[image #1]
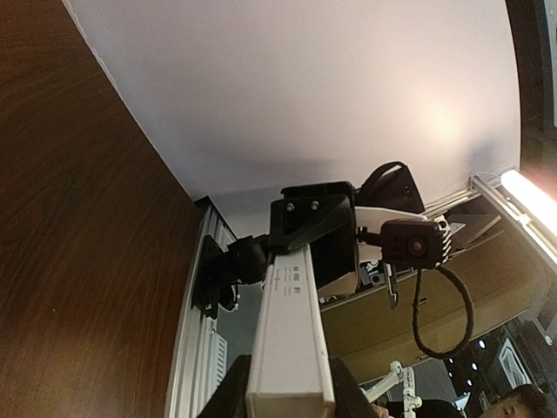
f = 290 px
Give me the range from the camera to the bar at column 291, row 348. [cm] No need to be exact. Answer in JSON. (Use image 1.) {"value_cm": 9}
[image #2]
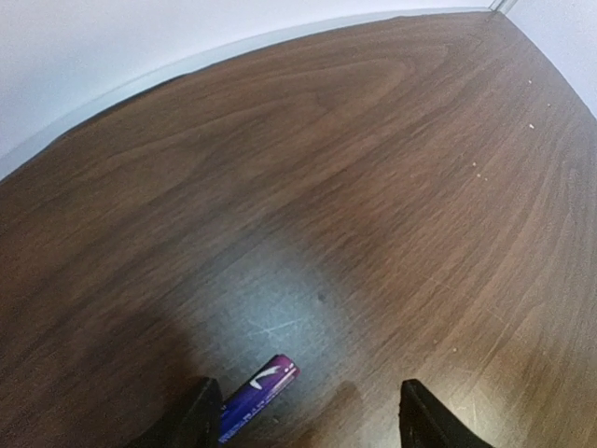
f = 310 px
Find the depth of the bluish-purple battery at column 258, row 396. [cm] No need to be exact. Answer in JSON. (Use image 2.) {"value_cm": 10}
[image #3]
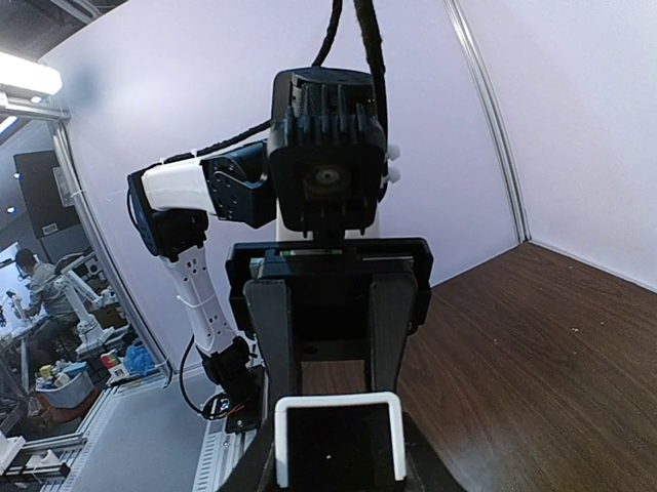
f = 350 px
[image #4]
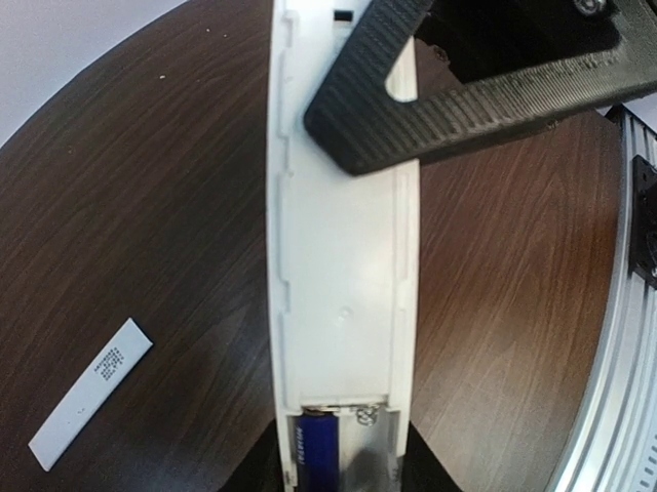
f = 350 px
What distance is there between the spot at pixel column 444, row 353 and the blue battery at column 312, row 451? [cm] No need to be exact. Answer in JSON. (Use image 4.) {"value_cm": 19}
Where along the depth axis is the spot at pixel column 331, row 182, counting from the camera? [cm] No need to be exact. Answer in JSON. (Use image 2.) {"value_cm": 15}
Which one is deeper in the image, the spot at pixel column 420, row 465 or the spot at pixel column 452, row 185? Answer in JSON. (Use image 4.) {"value": "spot at pixel column 452, row 185"}
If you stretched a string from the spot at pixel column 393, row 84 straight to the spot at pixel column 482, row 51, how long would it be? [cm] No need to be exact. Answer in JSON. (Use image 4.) {"value_cm": 5}
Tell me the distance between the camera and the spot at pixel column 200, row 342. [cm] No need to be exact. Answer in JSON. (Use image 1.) {"value_cm": 47}
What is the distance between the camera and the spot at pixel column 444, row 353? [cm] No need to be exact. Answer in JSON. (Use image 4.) {"value_cm": 23}
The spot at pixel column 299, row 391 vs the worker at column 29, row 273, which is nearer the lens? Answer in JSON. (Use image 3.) {"value": "spot at pixel column 299, row 391"}
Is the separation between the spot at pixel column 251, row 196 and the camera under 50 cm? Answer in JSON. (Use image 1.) {"value": false}
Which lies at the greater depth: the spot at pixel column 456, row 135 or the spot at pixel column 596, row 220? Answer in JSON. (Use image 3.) {"value": "spot at pixel column 456, row 135"}
